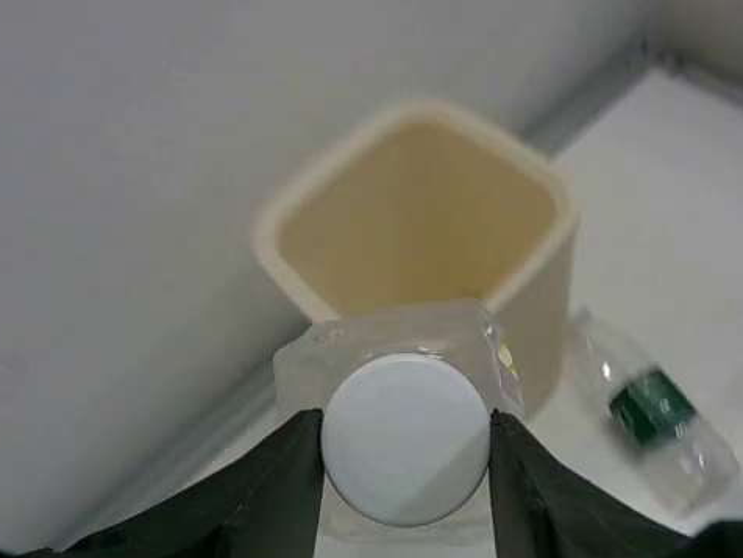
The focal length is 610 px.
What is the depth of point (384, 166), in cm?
50.7
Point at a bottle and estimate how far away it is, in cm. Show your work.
Position in the image: (690, 465)
Edges: (581, 311), (712, 500)
Span in pixels = √((712 − 581)² + (500 − 311)²) = 230 px
True span ≈ 23.6 cm
Depth = focal length × true span / span in pixels = 610 × 23.6 / 230 = 62.6 cm
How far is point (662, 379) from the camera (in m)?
0.57
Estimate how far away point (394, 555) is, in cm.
60.5
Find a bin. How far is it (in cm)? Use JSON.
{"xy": [430, 207], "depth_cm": 55.8}
